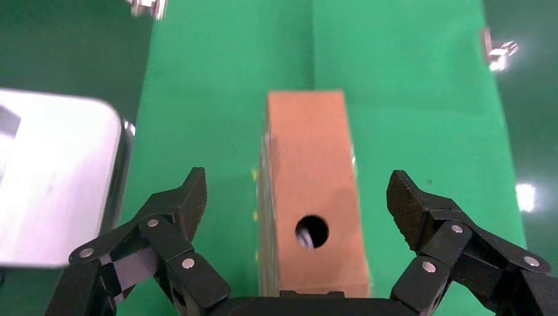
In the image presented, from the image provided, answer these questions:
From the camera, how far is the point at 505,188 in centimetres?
44.8

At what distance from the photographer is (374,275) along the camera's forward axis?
409 millimetres

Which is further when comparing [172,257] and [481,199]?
[481,199]

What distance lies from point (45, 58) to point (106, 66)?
11.0 centimetres

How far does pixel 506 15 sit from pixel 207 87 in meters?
0.56

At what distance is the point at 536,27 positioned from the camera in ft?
1.72

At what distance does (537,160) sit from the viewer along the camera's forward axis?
46.1 centimetres

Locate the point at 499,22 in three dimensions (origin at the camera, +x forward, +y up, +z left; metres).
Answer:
(0.525, 0.257, -0.404)

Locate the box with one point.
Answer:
(309, 164)

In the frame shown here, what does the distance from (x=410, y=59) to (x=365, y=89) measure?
10.3cm

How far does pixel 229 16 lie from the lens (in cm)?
50.7

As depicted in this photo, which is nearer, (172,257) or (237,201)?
(172,257)

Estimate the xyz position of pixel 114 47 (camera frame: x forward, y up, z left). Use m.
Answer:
(0.492, 0.196, 0.287)

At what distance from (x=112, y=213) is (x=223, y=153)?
0.613ft

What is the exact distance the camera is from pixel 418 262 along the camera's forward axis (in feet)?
0.28

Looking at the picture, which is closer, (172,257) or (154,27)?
(172,257)

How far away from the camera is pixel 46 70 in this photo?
0.48m

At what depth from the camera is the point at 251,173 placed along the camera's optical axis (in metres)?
0.44
